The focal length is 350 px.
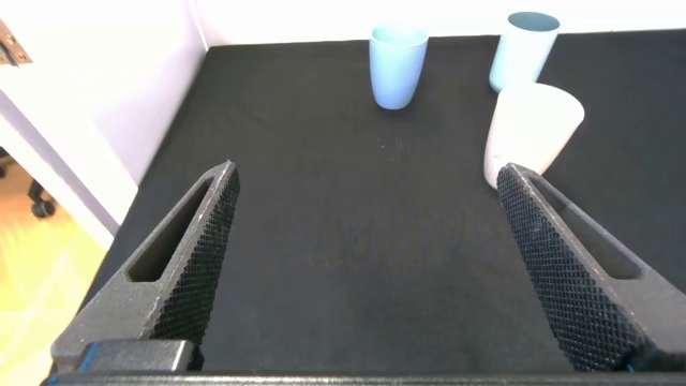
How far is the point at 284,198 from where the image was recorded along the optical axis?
0.406 metres

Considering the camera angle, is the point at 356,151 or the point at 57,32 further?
the point at 356,151

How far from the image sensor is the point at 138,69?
452mm

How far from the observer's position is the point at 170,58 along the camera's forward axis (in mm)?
540

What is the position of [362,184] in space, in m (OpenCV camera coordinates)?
(0.032, -0.008, 0.417)

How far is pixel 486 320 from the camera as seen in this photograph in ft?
0.989

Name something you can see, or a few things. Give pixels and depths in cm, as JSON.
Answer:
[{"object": "blue cup", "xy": [397, 68], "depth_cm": 45.1}, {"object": "cream-white cup", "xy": [534, 132], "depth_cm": 32.9}]

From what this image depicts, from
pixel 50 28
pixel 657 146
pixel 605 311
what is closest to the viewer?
pixel 605 311

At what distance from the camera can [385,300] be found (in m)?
0.317

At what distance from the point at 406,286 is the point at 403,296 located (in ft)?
0.035

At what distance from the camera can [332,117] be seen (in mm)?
514

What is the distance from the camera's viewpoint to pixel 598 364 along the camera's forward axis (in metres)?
0.075

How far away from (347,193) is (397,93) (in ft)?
0.576

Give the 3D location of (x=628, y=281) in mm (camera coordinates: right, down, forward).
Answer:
(64, 20, 76)

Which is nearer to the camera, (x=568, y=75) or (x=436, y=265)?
(x=436, y=265)

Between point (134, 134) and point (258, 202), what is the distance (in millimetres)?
188

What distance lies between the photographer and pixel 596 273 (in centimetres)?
7.8

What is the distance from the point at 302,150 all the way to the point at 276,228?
0.133 metres
